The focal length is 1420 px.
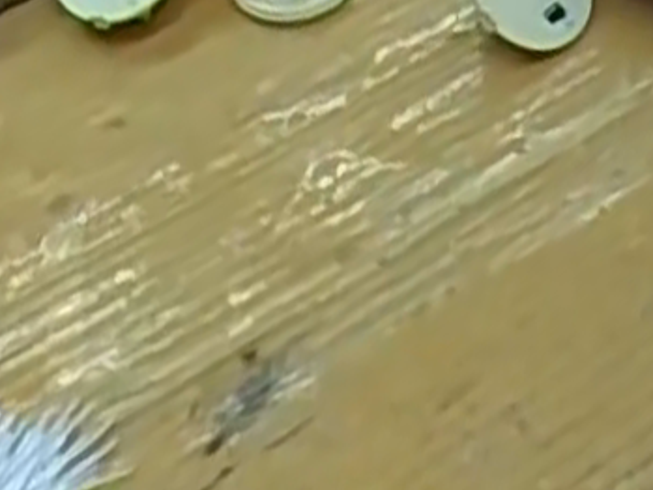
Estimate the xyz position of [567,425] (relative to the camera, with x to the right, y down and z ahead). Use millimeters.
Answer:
(58, 44, 340)

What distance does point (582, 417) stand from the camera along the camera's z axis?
0.34 m

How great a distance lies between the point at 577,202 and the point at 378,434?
0.09 m

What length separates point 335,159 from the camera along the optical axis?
39.8 centimetres

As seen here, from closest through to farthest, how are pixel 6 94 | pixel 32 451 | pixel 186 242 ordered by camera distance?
pixel 32 451 < pixel 186 242 < pixel 6 94

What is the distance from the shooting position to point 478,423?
0.34 meters

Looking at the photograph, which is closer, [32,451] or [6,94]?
[32,451]

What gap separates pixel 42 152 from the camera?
1.409 feet

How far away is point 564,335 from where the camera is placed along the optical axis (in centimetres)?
35.4

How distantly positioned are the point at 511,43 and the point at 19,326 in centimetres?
15.9

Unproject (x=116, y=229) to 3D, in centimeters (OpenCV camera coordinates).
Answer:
(-5.7, -0.4, 40.0)

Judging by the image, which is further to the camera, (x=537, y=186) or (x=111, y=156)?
(x=111, y=156)

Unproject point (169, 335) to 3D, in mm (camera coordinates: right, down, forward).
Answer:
(-40, 23, 374)

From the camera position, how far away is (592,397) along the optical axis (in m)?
0.34

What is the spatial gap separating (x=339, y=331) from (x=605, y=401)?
0.07 m

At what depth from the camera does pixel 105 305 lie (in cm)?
38.1

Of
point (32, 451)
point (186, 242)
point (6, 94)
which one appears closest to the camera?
point (32, 451)

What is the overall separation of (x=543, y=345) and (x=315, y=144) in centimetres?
9.5

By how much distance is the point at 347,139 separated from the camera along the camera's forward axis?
40.5 cm

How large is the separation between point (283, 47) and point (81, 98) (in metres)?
0.06

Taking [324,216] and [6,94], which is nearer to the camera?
[324,216]

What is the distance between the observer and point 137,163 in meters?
0.42

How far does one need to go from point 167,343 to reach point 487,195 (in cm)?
9.3
